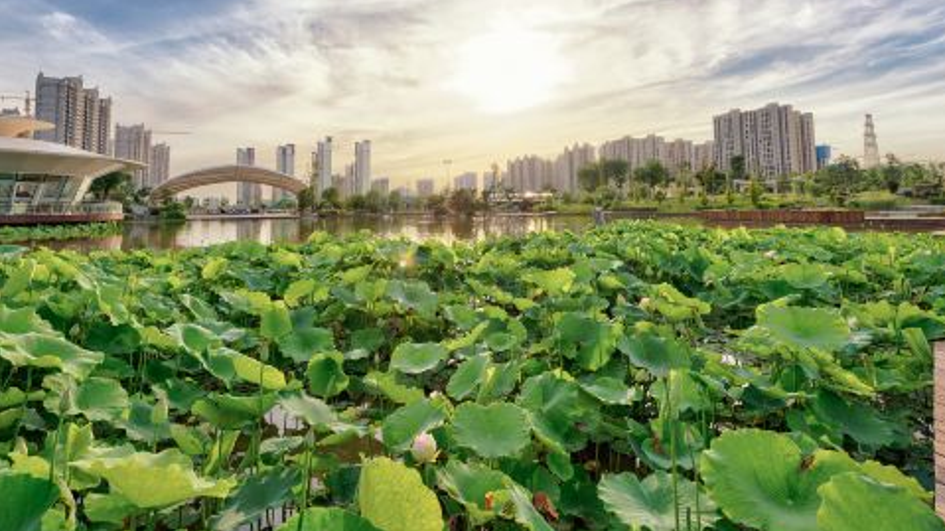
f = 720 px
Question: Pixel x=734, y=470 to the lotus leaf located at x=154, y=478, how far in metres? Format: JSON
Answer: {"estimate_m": 1.54}

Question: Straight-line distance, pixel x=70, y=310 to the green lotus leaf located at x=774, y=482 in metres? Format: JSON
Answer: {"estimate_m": 2.11}

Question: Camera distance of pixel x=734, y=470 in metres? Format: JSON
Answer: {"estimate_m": 1.92}

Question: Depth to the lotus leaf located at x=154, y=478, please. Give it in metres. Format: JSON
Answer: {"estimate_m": 1.86}

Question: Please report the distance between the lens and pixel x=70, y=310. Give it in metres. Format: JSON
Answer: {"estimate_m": 2.21}

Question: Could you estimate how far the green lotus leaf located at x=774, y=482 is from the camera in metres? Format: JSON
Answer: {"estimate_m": 1.92}

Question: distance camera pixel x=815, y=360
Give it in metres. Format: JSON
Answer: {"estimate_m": 2.11}

